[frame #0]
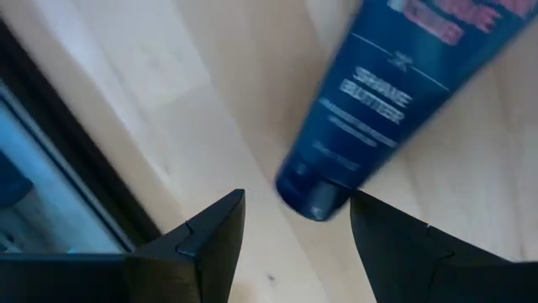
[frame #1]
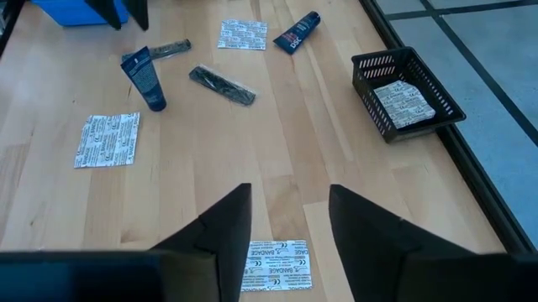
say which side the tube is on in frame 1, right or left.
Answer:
left
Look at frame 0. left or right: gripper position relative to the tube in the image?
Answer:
left
